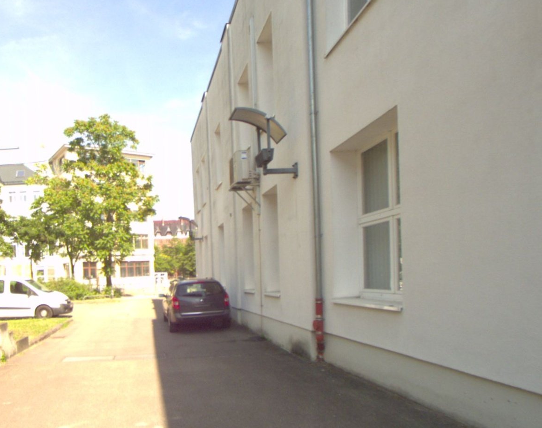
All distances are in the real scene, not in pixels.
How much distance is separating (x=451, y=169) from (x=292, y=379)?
374 centimetres

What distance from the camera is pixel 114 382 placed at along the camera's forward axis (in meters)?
6.18

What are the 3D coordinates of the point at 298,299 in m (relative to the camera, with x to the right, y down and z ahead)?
(0.44, 1.54, 7.95)

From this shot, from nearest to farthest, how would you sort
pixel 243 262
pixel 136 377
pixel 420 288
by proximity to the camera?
pixel 420 288, pixel 136 377, pixel 243 262

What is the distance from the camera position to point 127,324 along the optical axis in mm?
13908

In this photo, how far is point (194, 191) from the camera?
22.8 metres

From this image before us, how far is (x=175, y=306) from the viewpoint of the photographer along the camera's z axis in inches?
428

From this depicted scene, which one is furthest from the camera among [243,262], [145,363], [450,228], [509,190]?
[243,262]

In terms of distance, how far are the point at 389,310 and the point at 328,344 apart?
1300mm

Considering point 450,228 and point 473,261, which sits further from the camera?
point 450,228

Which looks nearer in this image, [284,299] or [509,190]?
[509,190]

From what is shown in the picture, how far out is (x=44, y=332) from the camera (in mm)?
11273

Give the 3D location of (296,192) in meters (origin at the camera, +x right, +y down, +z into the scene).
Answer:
(0.36, -0.34, 8.05)

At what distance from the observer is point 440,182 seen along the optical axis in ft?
15.6

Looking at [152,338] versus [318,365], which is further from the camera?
[152,338]

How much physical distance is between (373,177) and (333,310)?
6.84ft

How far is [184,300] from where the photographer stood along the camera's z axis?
35.5 feet

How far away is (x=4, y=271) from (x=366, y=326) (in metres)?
64.4

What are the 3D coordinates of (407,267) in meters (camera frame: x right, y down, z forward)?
(1.38, 0.61, 5.14)

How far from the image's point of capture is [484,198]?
4.24m

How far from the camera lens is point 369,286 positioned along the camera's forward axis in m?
7.09

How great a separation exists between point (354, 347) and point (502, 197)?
9.62 ft

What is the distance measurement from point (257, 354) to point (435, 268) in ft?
16.2
